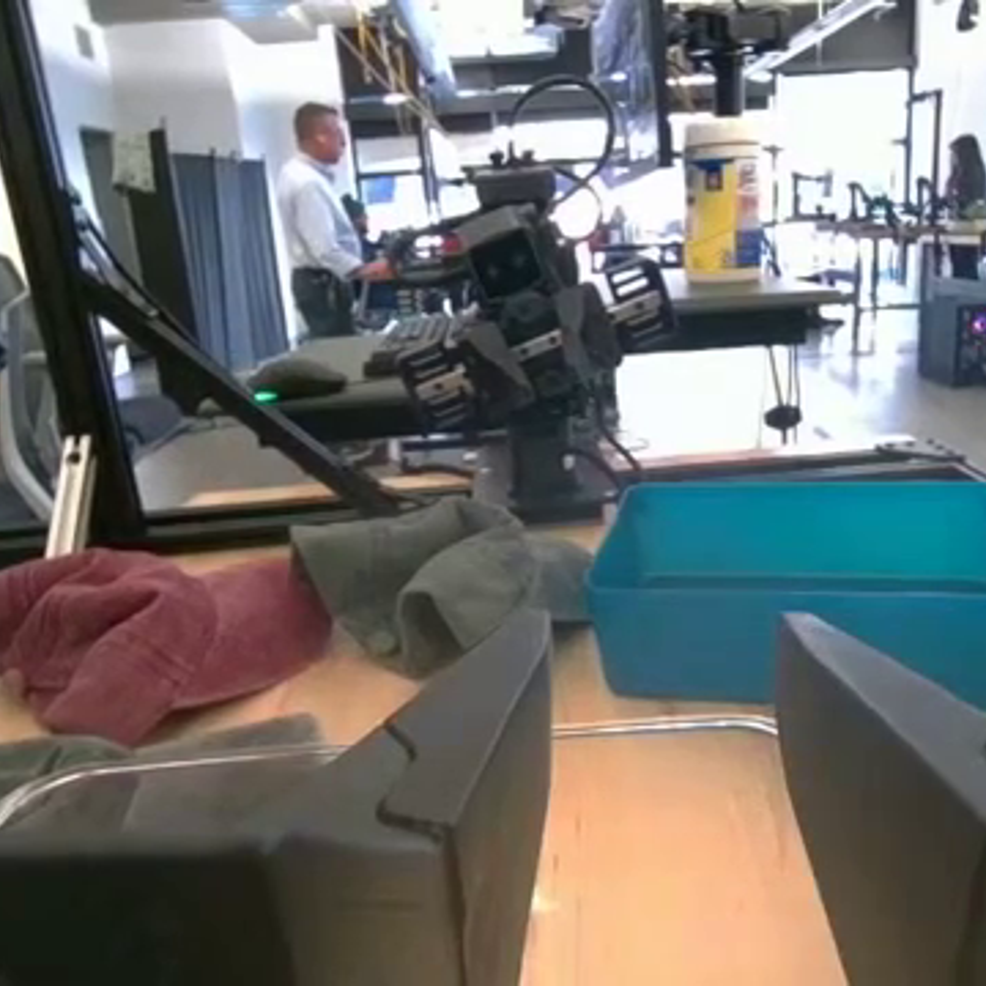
If the maroon hat were dragged vertically to the bottom of the photo, would the bottom-right quarter contain it?
Answer: no
To move the maroon hat farther from the frame's centre, would a left or right pan of the camera help?
Answer: right
